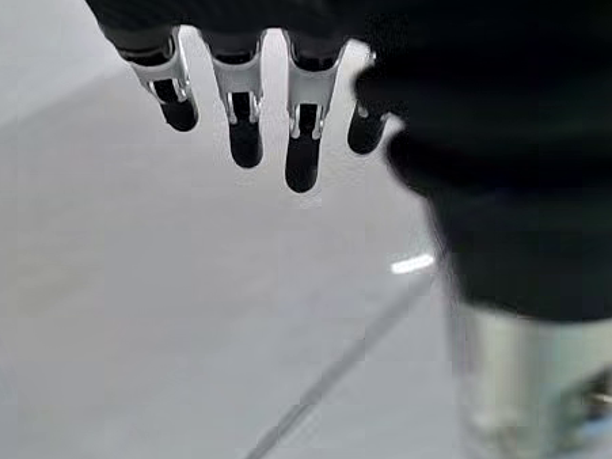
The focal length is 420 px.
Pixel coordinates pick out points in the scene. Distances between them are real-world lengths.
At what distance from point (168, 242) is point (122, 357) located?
16.9cm

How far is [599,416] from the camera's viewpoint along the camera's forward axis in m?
0.15

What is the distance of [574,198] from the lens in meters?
0.07

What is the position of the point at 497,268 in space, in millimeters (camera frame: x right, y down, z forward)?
(40, 8, 90)

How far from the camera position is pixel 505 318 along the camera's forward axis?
0.12 meters

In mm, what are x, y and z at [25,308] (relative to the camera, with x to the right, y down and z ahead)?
(-360, 102, 530)

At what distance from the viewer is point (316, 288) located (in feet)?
1.77

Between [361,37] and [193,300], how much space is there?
50.9 cm

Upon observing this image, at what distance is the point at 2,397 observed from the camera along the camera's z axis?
1.497 feet

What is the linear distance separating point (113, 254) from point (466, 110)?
23.46 inches

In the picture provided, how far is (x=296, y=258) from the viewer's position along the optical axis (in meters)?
0.57

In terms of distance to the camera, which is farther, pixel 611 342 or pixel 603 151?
pixel 611 342

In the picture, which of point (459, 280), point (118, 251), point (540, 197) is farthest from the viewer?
point (118, 251)

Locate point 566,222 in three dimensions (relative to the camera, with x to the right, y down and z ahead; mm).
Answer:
(44, -1, 75)

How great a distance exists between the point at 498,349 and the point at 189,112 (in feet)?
0.45

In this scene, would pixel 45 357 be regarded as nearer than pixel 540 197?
No

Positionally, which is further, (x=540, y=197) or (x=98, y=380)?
(x=98, y=380)

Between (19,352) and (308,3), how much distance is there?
57.6cm

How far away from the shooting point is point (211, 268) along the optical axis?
561 millimetres

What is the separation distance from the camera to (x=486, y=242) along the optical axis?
8.8cm

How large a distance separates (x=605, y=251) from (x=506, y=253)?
23 mm

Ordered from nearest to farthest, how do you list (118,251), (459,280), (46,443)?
(459,280), (46,443), (118,251)

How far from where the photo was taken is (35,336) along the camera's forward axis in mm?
505
